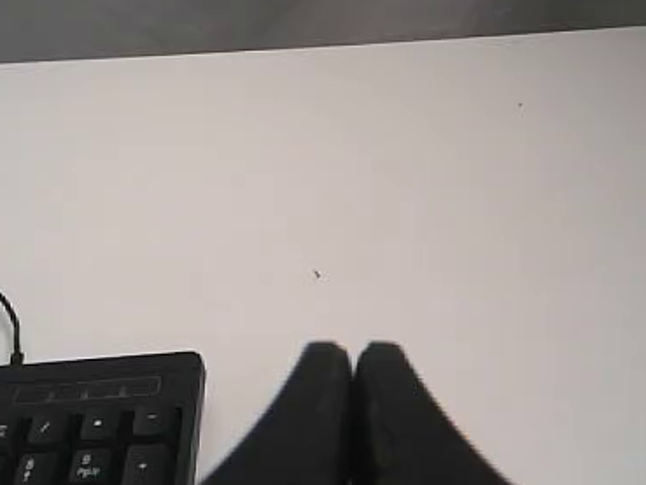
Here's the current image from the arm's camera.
Distance of pixel (457, 195) from the lens? I need it in cm.

49.7 centimeters.

Distance of pixel (555, 97) from the lens? I need it in cm.

59.2 centimeters.

Distance of pixel (477, 44) from the lens? I need it in cm.

67.1 centimeters.

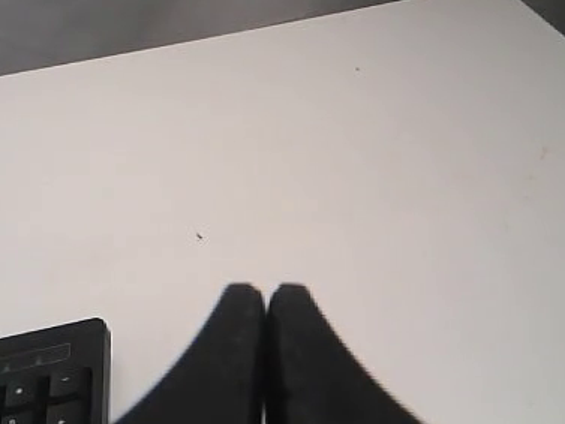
Distance of pixel (188, 200) from the lens? I need it in cm.

47.5 centimeters.

Distance of pixel (171, 149) from the lens? I need it in cm.

52.8 centimeters.

Distance of pixel (74, 423) from the lens? I need it in cm.

31.6 centimeters.

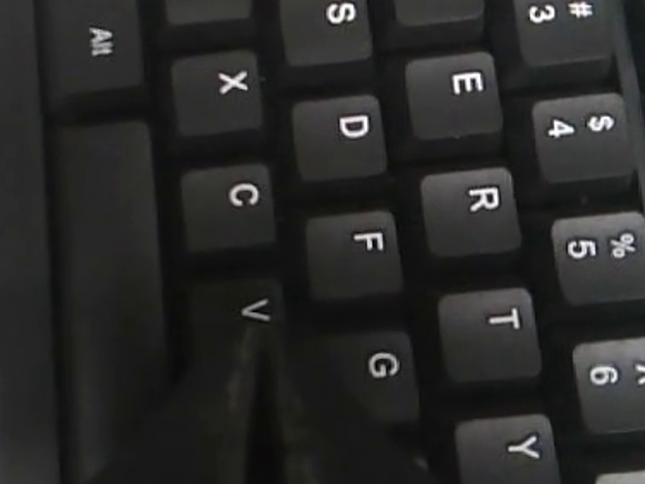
Distance of pixel (625, 284) from the lens? I need it in cm.

13.5 centimeters.

Distance of pixel (625, 395) from the lens? I need it in cm.

13.3 centimeters.

Distance of pixel (421, 242) from the lens? I need it in cm.

13.6 centimeters.

